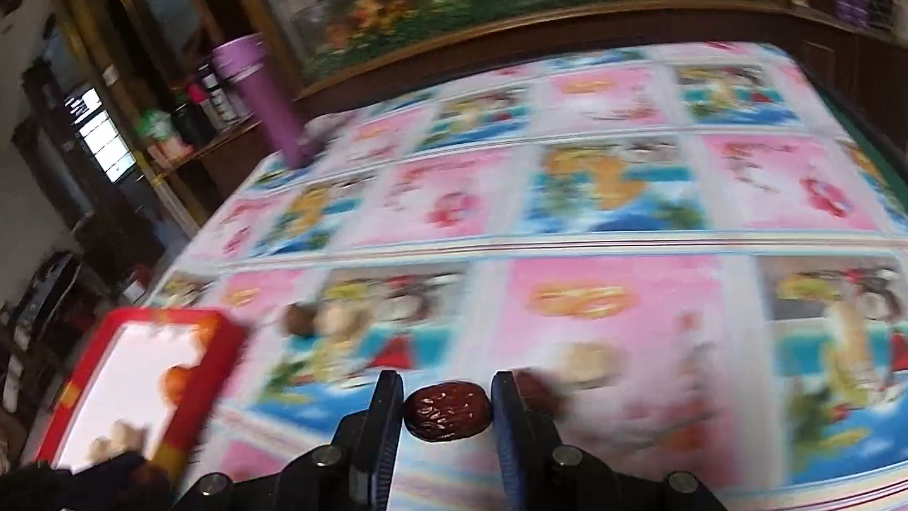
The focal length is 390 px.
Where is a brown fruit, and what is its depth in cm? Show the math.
Position in the image: (445, 411)
Edge pixels: (440, 383), (454, 440)
Size in pixels = √((454 - 440)² + (440 - 383)²) = 59 px
Actual size ≈ 1.8 cm
Depth = focal length × actual size / size in pixels = 390 × 1.8 / 59 = 11.9 cm
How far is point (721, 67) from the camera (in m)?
0.30
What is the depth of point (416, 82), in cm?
116.4
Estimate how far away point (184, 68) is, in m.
1.48
